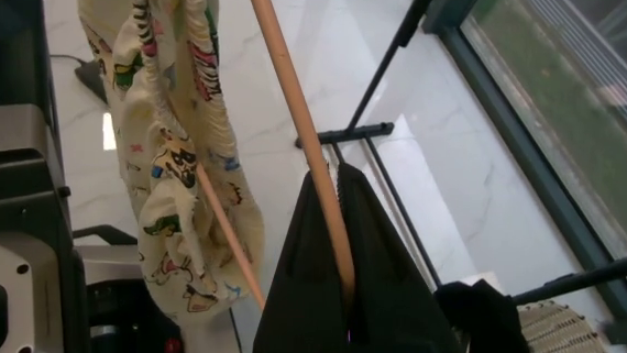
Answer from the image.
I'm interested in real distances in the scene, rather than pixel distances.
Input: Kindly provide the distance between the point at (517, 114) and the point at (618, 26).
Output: 0.45 meters
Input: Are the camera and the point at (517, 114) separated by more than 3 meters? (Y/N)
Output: N
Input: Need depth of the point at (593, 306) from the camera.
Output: 1.23 meters
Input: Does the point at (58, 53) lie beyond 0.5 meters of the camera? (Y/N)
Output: Y
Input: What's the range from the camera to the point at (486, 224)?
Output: 1.30 meters
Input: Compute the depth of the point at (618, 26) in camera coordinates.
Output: 1.16 meters
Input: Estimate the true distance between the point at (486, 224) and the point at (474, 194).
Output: 0.13 meters
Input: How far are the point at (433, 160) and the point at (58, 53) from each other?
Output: 1.42 meters
